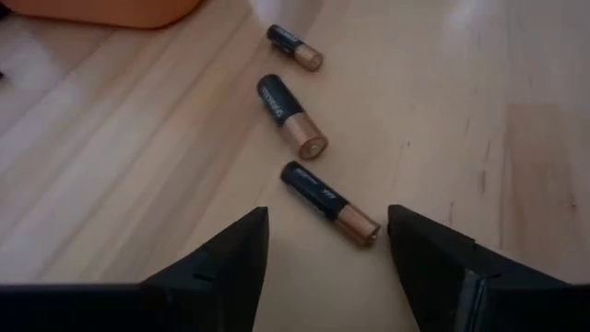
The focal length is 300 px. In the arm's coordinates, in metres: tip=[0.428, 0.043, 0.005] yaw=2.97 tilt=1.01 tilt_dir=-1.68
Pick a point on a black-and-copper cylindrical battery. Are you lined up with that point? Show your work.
Black-and-copper cylindrical battery: pixel (329, 202)
Where the gripper would land if lowered straight down: (324, 220)
Gap right in the image: about 0.002 m
Gap up in the image: about 0.005 m
Image right, in the arm's axes = (cos(yaw), sin(yaw)) = (cos(2.97), sin(2.97)) = (-0.985, 0.171)
Image up, in the arm's axes = (-sin(yaw), cos(yaw)) = (-0.171, -0.985)
Move = gap right * image right + gap up * image up = 0.002 * (-0.985, 0.171) + 0.005 * (-0.171, -0.985) = (-0.003, -0.005) m
Goal = tip + move = (0.428, 0.043) + (-0.003, -0.005) = (0.425, 0.038) m
Length of the move = sqrt((-0.003)^2 + (-0.005)^2) = 0.006 m
Lined up (within 0.02 m)? 0.006 < 0.02, so yes
